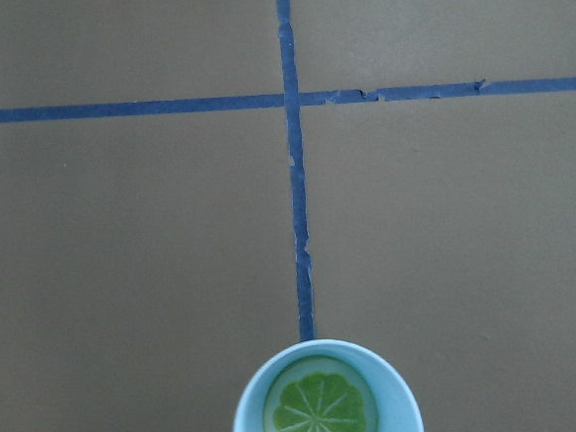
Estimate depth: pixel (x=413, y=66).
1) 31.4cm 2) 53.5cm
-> 1
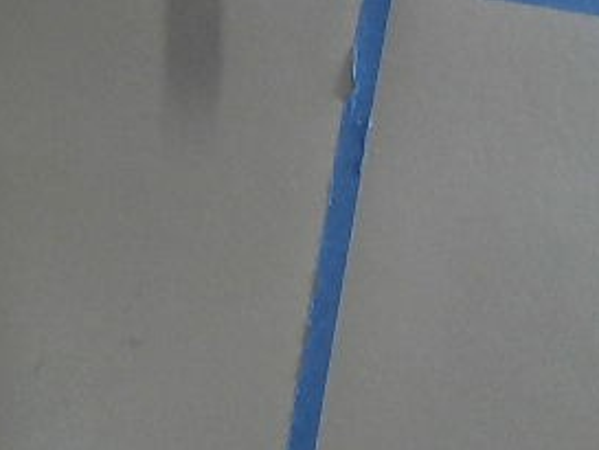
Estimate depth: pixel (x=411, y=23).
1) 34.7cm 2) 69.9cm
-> 1
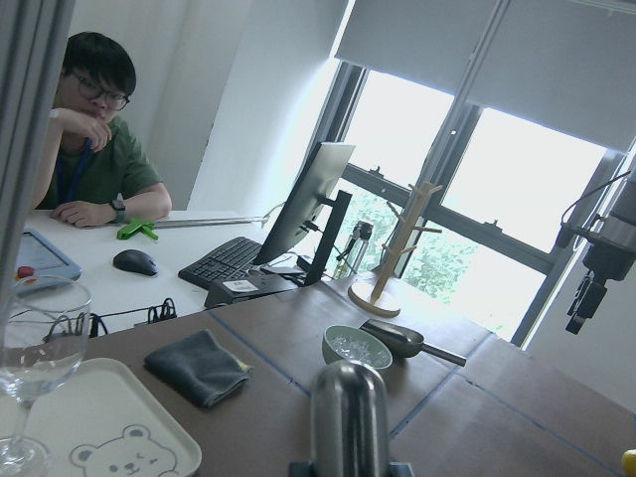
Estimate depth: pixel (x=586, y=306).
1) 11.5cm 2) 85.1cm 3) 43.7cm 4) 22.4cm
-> 2
